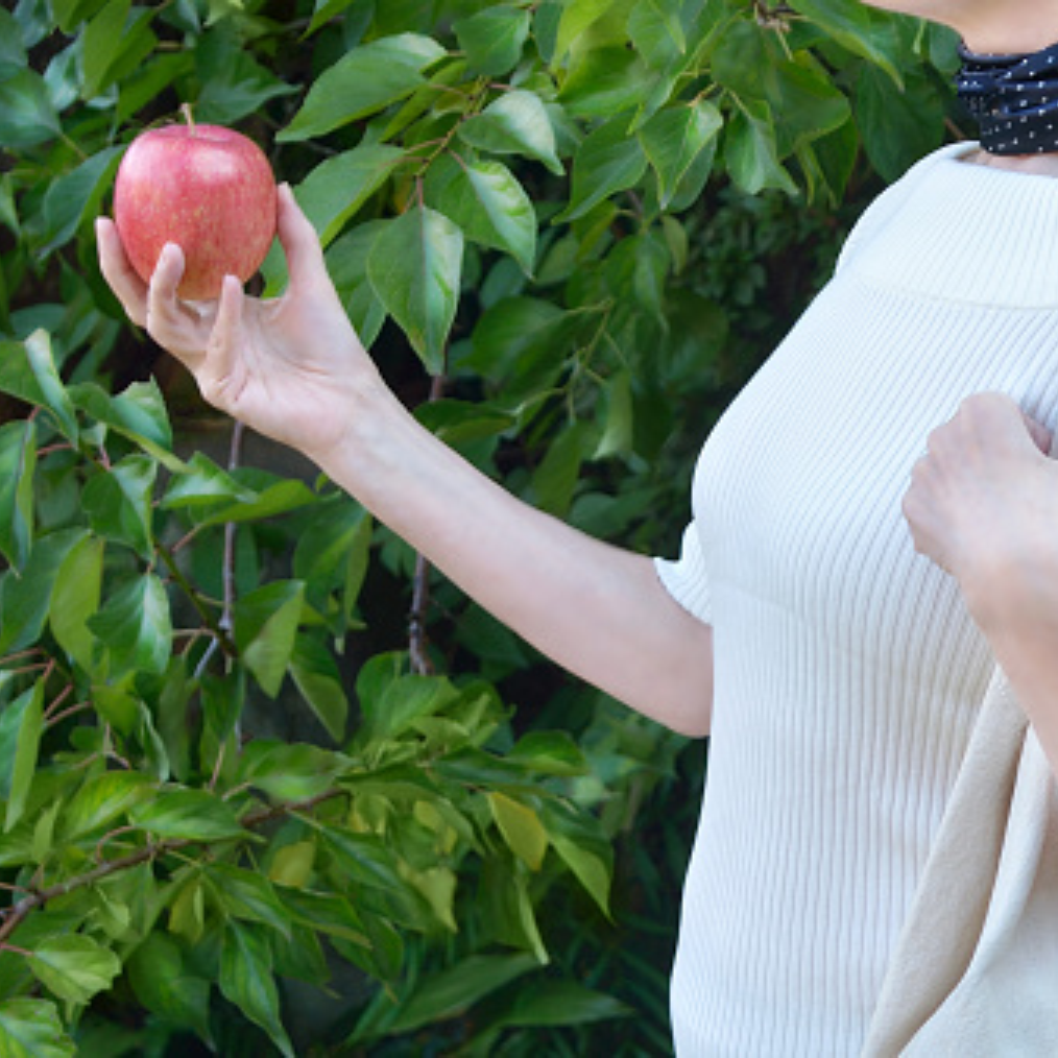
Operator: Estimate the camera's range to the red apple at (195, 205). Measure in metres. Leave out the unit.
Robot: 1.52
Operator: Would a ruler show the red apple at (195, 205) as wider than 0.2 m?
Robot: no
